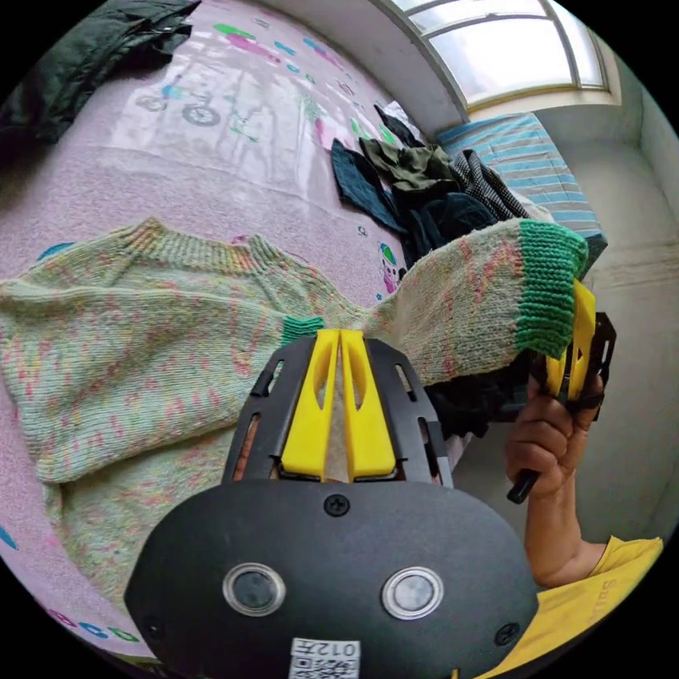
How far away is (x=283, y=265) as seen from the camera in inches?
10.86

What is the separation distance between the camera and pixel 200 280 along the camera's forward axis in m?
0.205

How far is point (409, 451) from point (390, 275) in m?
0.485

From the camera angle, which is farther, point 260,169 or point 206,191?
point 260,169

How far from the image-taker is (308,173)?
346 mm

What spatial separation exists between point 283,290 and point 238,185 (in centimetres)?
16.4

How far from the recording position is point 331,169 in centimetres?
39.9

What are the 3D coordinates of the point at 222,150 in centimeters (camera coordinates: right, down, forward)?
(-16.4, -27.0, 22.4)

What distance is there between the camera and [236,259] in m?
0.234

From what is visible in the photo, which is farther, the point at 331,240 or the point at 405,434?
the point at 331,240

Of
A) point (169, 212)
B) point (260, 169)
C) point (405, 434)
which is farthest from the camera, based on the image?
point (260, 169)

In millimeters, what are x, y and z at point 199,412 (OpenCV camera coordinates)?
(-120, 63, 164)

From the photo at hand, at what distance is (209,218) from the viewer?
8.46 inches

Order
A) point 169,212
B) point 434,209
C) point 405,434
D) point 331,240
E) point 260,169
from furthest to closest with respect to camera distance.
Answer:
point 434,209, point 331,240, point 260,169, point 169,212, point 405,434

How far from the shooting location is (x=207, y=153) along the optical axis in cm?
20.7

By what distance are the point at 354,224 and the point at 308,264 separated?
0.177 m

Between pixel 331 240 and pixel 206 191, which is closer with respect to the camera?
pixel 206 191

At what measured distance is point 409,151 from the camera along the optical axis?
0.707 m

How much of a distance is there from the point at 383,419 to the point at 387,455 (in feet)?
0.046

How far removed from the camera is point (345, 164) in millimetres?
421

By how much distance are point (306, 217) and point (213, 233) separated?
16.2 cm

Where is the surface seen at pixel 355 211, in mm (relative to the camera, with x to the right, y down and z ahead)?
(37, -274, 435)

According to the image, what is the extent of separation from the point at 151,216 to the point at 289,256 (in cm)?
18.0
